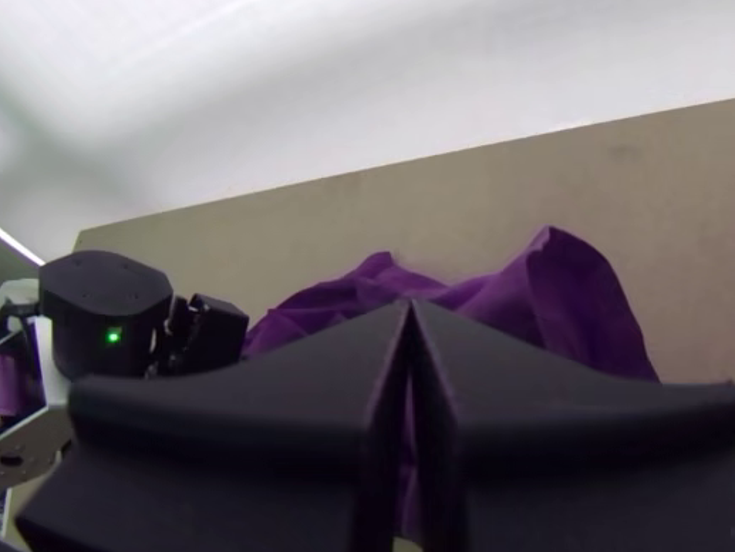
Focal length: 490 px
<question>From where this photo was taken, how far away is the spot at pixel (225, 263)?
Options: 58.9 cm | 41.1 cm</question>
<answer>58.9 cm</answer>
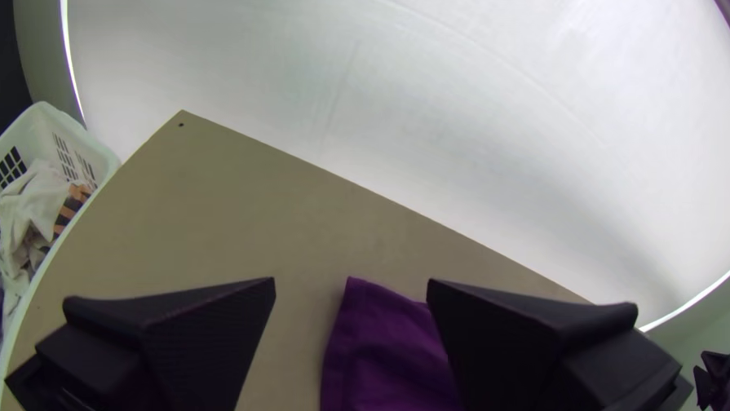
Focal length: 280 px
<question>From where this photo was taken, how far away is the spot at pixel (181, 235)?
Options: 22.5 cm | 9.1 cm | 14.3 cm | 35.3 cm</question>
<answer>22.5 cm</answer>
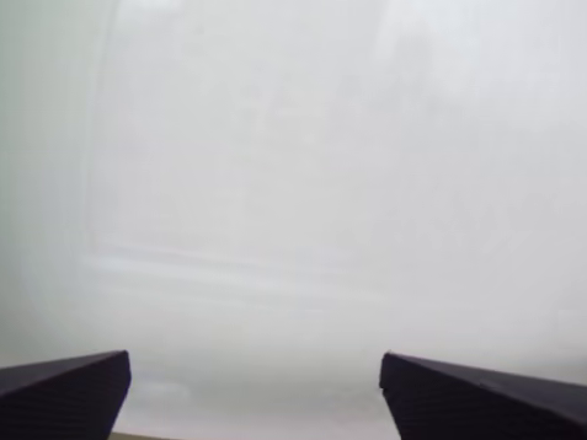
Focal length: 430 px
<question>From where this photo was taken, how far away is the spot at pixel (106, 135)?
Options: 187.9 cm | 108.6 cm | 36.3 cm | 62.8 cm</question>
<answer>36.3 cm</answer>
